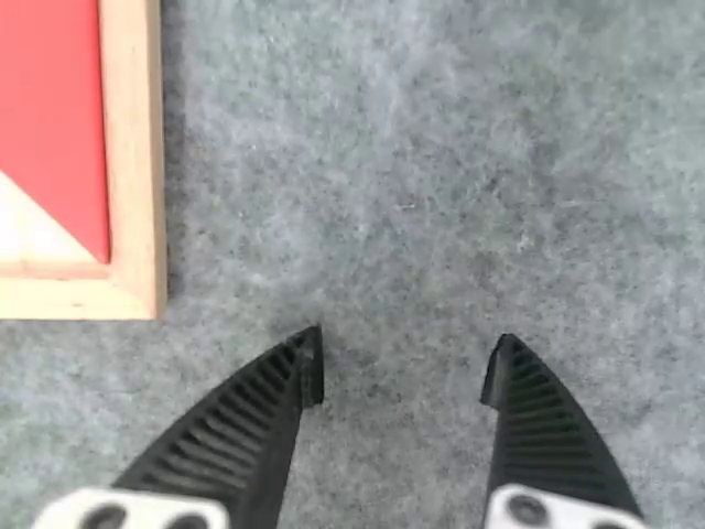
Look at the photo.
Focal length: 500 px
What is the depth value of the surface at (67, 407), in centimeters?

About 12.3 cm

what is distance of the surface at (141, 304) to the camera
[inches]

About 4.5 in

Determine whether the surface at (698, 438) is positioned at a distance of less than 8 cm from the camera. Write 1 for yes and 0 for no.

0

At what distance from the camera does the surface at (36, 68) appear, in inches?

About 4.2 in

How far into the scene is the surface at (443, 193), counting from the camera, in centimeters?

About 12.1 cm

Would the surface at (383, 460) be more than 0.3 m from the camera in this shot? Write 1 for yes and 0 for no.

0

